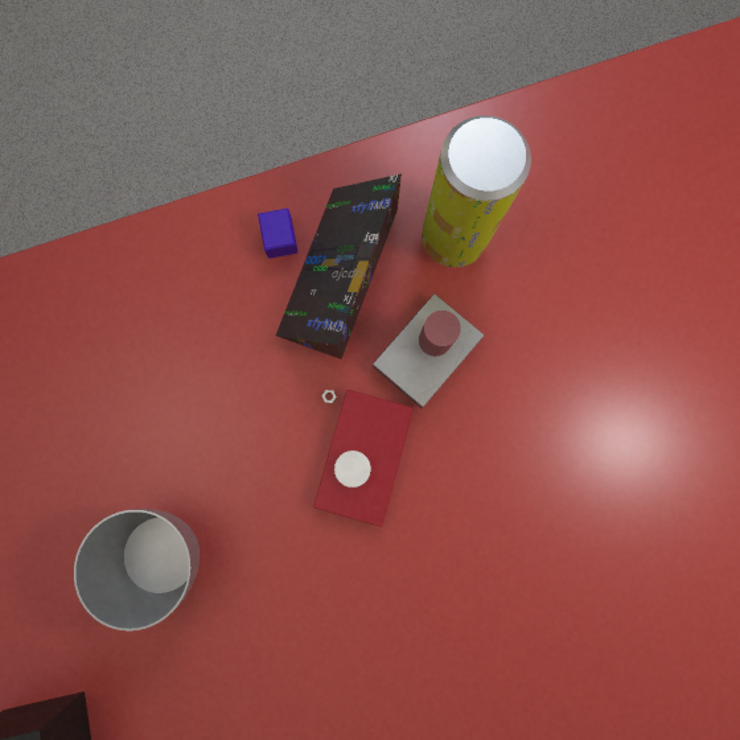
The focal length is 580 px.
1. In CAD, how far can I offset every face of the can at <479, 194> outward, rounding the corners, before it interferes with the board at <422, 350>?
~27 millimetres
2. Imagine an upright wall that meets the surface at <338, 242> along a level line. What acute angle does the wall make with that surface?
~41°
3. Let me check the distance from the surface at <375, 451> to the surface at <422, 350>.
~83 millimetres
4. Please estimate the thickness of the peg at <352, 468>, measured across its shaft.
~26 millimetres
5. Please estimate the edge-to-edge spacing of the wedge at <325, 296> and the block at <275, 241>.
~7 millimetres
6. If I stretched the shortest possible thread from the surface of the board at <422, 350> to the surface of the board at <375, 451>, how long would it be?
~4 millimetres
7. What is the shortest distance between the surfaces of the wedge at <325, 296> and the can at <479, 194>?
~24 millimetres
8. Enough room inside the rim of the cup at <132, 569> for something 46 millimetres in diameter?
Yep
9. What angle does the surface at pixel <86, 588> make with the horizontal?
~86°
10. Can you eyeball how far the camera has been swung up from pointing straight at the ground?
~8°
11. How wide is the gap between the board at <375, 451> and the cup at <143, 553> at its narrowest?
~86 millimetres
